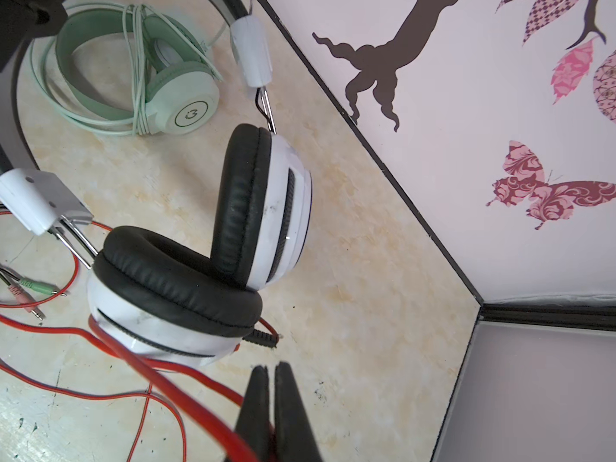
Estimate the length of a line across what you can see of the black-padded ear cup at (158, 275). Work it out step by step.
True span ≈ 9.5 cm
Edges: (103, 248), (255, 323)
Span in pixels = √((255 − 103)² + (323 − 248)²) = 169 px
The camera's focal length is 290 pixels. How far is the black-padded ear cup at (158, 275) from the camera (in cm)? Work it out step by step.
Distance = focal length × true span / span in pixels = 290 × 9.5 / 169 = 16.3 cm
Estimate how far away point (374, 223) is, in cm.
59.0
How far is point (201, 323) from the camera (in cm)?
15.6
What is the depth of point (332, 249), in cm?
52.9
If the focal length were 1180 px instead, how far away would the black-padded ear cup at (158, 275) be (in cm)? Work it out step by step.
Distance = focal length × true span / span in pixels = 1180 × 9.5 / 169 = 66.3 cm
